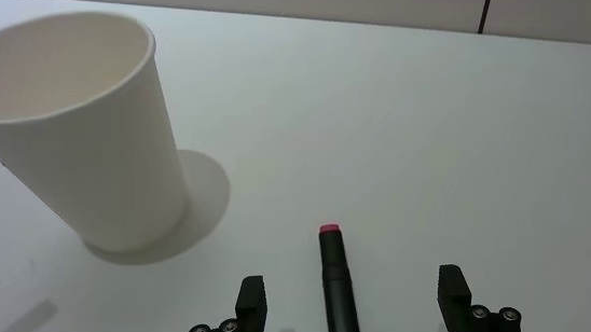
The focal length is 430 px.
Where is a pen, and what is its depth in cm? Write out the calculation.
Pixel: (339, 293)
Opposite edges: (325, 300), (352, 296)
Apparent size = √((352 - 325)² + (300 - 296)²) = 27 px
True size ≈ 1.7 cm
Distance from the camera = focal length × true size / apparent size = 430 × 1.7 / 27 = 27.1 cm
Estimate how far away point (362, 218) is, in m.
0.314
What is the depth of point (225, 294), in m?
0.276
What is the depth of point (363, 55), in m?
0.433
